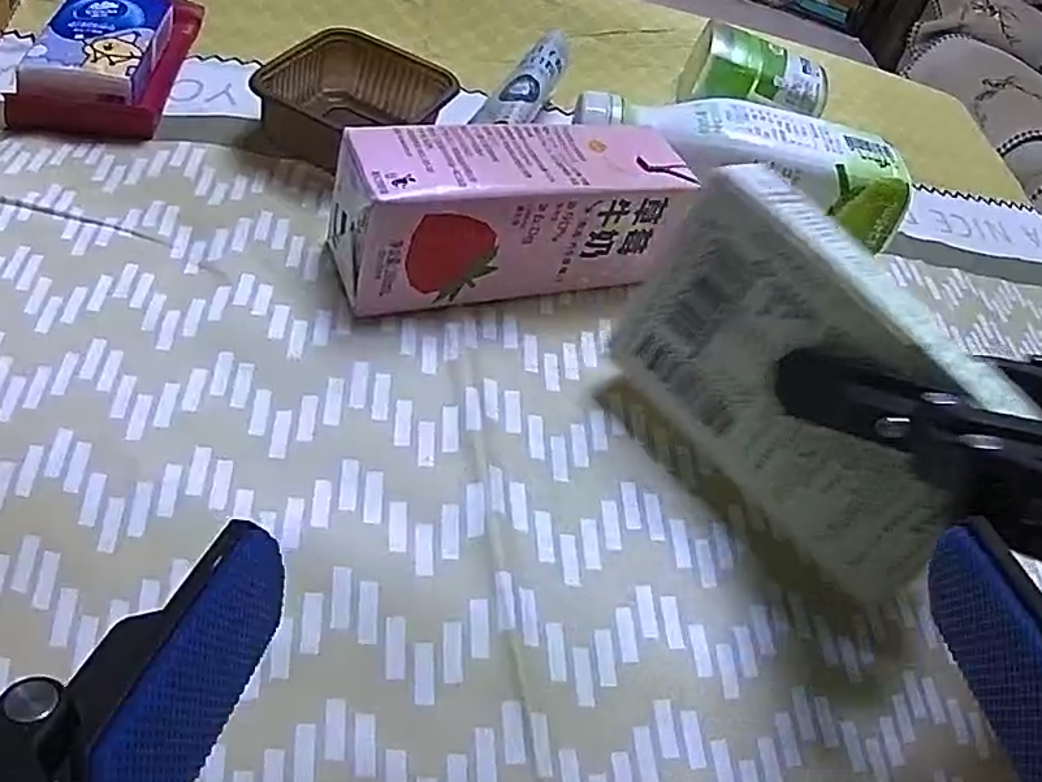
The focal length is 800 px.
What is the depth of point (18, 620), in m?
0.144
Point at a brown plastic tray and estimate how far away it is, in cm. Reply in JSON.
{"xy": [351, 95], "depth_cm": 33.2}
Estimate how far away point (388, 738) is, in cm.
16.1
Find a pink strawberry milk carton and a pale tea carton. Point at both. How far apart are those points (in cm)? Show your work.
Pink strawberry milk carton: at (501, 219), depth ≈ 24.4 cm
Pale tea carton: at (734, 324), depth ≈ 22.4 cm
Difference in the image plane ≈ 7.5 cm
Depth difference = 24.4 − 22.4 = 2.0 cm
Straight-line distance = √(difference in the image plane² + depth difference²) = √(7.5² + 2.0²) = 7.8 cm
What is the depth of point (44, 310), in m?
0.207
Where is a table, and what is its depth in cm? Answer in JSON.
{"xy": [85, 446], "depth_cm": 18.3}
